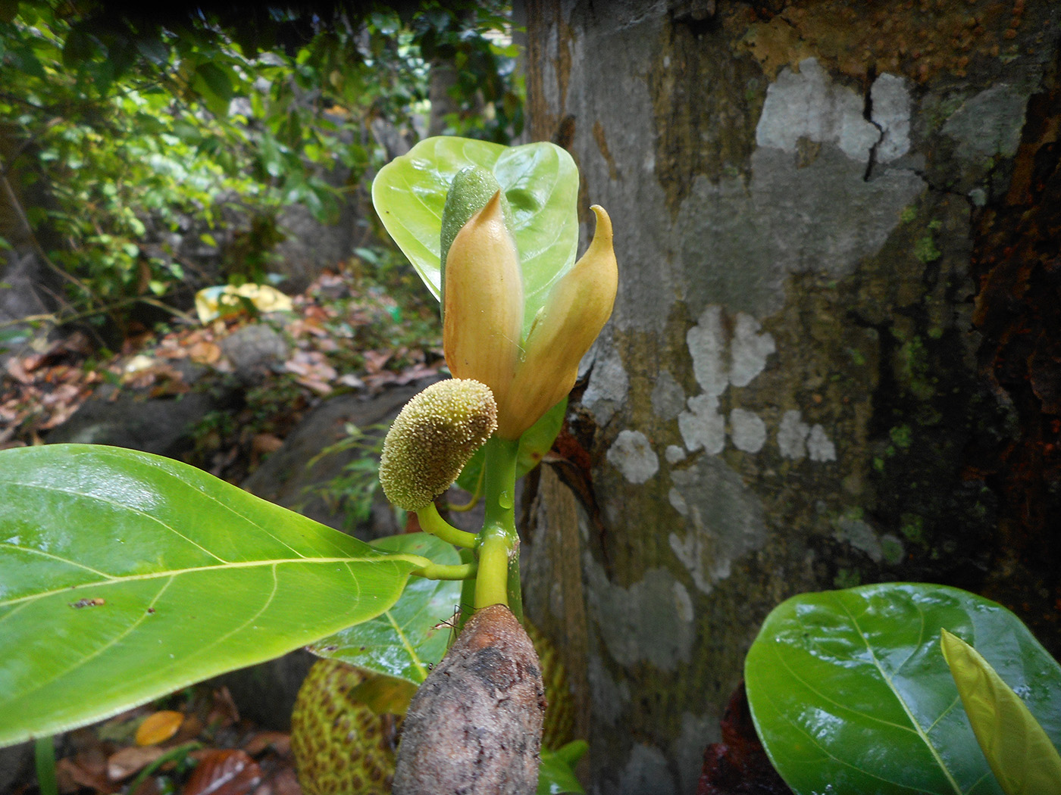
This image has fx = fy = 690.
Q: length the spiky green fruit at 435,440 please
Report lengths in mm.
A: 39 millimeters.
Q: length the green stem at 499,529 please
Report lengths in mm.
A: 52 millimeters.
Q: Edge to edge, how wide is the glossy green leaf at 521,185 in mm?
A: 63 millimeters.
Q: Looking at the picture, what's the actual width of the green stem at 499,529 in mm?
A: 11 millimeters.
